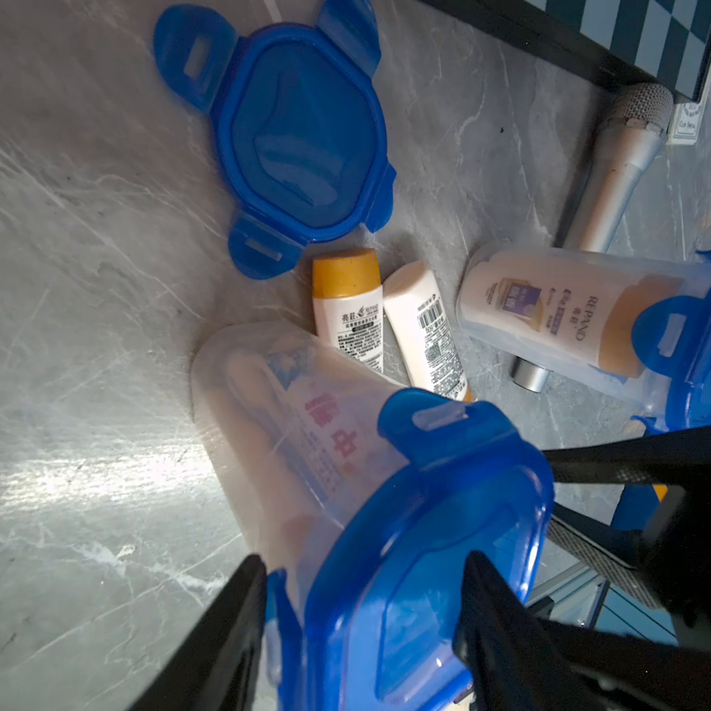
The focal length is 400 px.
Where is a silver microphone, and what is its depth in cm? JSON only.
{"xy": [635, 124], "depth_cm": 29.2}
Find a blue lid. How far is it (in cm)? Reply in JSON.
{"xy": [279, 85], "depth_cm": 17.3}
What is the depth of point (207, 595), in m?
0.237
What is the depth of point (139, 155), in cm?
15.8
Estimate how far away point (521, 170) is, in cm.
29.0
